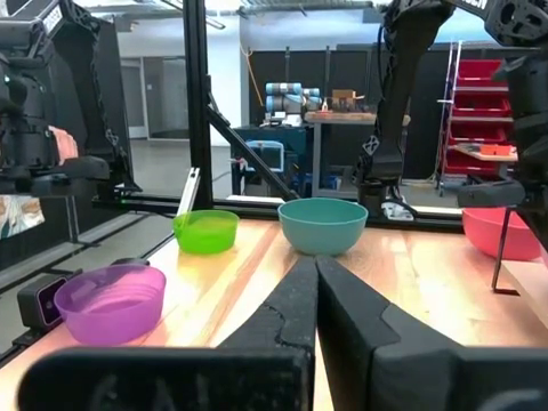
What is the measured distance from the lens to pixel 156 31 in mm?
4273

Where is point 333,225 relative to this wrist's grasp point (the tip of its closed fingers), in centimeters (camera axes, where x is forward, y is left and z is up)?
(44.6, -8.0, -1.1)

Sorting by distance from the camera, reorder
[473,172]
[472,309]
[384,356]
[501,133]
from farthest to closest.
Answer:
[501,133] > [473,172] > [472,309] > [384,356]

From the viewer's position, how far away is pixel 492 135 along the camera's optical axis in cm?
390.6

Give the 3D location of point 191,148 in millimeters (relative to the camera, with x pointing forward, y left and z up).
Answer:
(791, 177, 121)

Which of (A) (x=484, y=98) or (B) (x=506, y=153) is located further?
(A) (x=484, y=98)

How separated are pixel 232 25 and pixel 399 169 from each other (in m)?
4.368

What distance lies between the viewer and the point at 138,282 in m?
0.463

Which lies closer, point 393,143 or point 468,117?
point 393,143

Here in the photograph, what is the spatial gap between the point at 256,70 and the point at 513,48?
4.268 meters

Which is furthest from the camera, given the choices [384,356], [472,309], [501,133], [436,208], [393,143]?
[501,133]

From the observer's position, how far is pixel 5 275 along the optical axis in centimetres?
225.2

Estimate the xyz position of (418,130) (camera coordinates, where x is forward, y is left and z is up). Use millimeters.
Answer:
(4384, -1731, 894)

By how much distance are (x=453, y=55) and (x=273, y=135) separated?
8.335 ft

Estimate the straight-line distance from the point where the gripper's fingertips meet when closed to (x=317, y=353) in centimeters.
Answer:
28.0

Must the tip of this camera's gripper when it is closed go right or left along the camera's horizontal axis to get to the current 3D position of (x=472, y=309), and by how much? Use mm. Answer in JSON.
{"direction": "right", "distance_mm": 234}

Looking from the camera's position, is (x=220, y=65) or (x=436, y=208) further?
(x=220, y=65)

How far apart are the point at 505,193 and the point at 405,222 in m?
0.407

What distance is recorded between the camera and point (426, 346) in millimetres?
56

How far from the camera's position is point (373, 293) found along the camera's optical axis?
0.078 meters

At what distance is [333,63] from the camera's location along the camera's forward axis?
4.082 meters

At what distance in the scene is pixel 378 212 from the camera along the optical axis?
74.7 cm

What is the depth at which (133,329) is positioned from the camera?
39.1cm

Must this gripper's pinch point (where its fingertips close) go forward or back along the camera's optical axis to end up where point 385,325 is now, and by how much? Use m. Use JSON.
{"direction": "back", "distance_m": 0.045}

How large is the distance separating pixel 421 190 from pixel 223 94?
2712mm

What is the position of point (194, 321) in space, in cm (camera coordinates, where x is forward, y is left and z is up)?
(42.8, 9.2, -13.5)

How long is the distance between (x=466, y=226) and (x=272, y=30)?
4435mm
